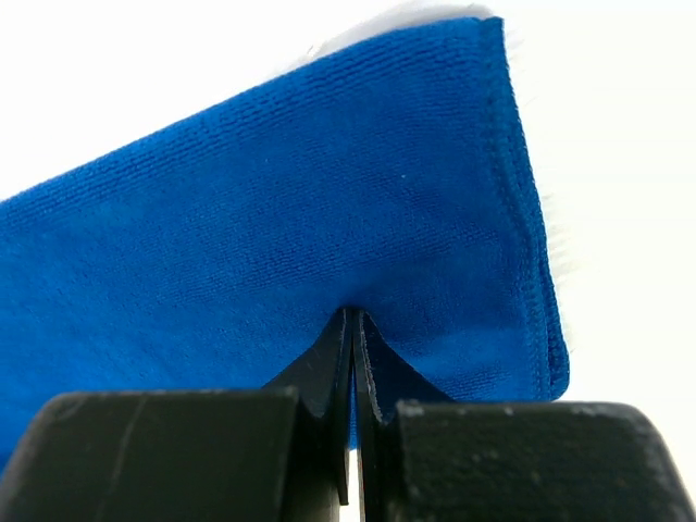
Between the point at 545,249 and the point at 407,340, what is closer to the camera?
the point at 545,249

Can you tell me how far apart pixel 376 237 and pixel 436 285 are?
25 mm

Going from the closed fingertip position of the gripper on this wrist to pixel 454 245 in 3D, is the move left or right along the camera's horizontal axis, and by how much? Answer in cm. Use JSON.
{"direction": "right", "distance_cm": 2.9}

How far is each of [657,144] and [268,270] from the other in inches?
4.51

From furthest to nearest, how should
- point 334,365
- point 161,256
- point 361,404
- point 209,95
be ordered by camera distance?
point 161,256 > point 209,95 > point 334,365 > point 361,404

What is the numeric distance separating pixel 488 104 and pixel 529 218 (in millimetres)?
33

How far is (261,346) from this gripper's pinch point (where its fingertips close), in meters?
0.035

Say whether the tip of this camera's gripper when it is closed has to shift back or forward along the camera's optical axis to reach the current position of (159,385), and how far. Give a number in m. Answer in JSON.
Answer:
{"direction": "forward", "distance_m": 0.025}

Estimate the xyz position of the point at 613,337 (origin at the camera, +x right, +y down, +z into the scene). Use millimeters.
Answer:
(90, 24, 148)

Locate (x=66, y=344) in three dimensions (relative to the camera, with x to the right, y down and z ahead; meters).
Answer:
(-0.113, 0.030, 0.165)

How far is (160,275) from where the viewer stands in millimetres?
141

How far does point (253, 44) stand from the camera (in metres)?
0.106

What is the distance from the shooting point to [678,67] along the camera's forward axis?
0.334 feet

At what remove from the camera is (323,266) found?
0.131 m

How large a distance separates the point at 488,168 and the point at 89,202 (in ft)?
0.374

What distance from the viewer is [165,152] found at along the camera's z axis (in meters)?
0.115

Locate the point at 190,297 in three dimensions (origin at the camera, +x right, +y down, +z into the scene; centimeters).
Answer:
(-5.6, 1.0, 14.5)

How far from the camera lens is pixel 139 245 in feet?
0.439

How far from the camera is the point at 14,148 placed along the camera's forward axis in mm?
127

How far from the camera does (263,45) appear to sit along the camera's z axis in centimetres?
10.6

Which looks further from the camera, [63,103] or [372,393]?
[63,103]

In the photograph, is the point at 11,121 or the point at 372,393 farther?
the point at 11,121

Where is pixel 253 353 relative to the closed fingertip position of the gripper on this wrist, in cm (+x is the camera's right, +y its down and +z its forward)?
(-3.7, 1.4, 0.8)

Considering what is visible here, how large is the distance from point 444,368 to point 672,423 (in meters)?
0.103

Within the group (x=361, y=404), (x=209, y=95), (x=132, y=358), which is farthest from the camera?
(x=132, y=358)

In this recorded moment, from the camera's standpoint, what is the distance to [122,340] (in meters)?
0.162
